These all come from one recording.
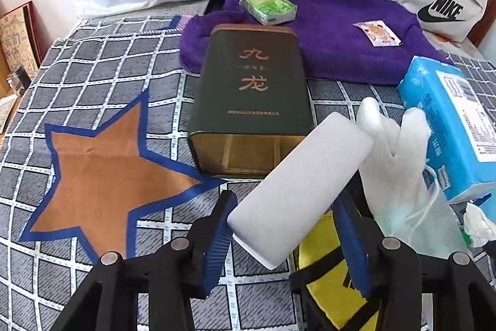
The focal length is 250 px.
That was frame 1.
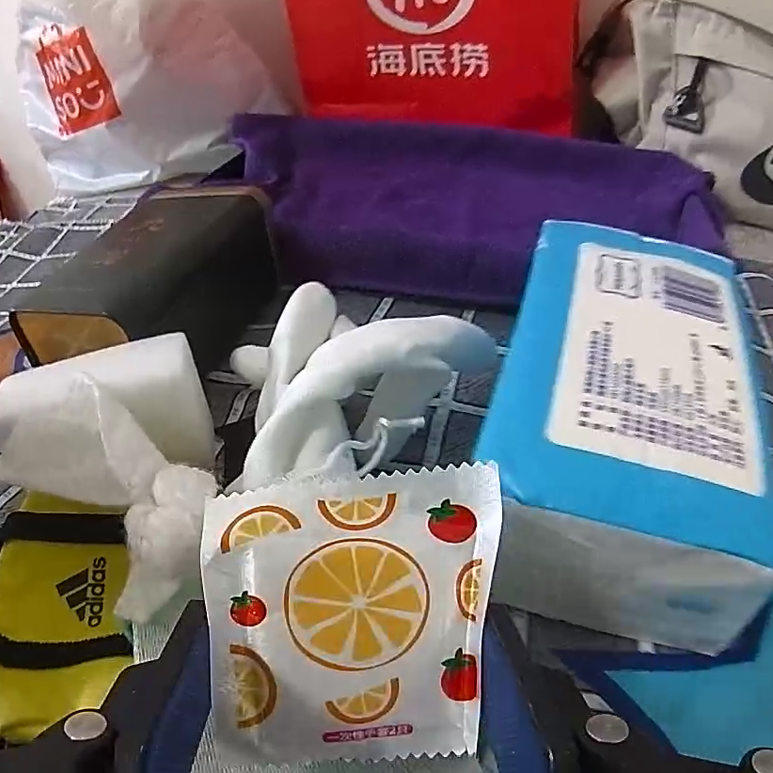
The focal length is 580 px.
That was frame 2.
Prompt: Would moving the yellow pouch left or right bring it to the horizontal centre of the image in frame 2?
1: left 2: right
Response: 2

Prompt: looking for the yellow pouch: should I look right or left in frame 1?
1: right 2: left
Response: 1

